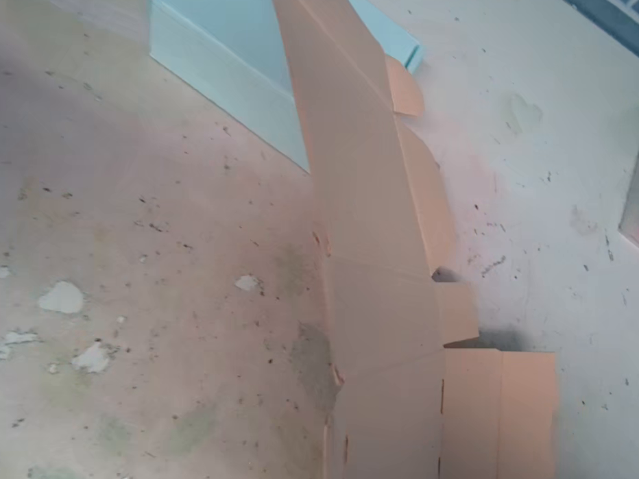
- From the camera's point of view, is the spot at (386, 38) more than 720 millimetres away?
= No.
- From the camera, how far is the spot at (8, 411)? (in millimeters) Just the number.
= 226
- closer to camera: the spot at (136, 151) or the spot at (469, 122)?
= spot at (136, 151)
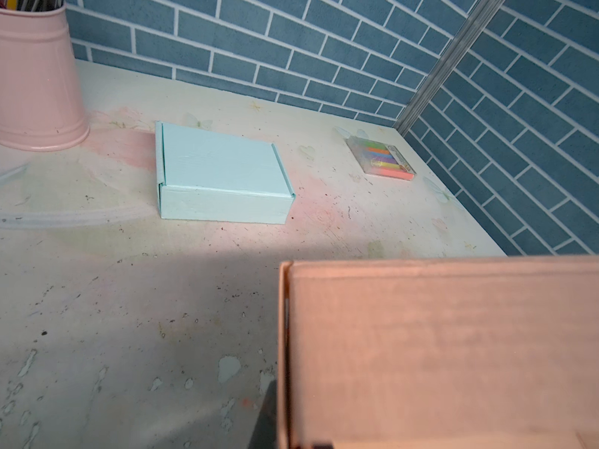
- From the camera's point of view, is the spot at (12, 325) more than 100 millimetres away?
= Yes.
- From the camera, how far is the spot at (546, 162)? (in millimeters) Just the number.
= 570
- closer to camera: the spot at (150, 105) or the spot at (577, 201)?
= spot at (150, 105)
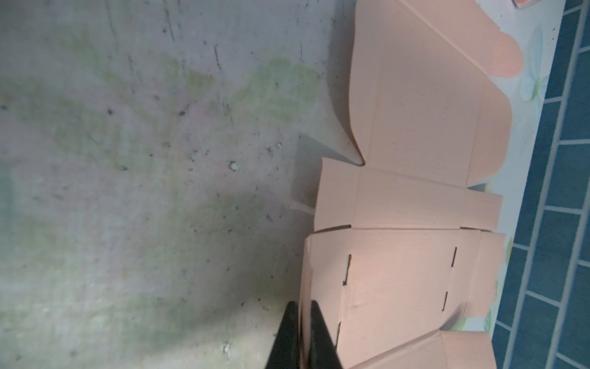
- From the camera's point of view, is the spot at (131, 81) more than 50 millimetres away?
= Yes.
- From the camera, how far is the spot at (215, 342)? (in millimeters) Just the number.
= 106
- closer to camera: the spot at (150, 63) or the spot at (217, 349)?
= spot at (150, 63)
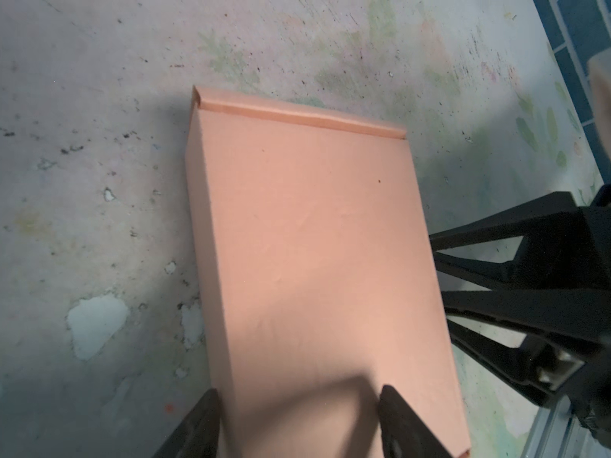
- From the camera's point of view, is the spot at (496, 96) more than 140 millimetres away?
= Yes.
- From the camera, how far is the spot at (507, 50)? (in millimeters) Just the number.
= 333
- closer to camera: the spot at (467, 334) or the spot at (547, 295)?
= spot at (547, 295)
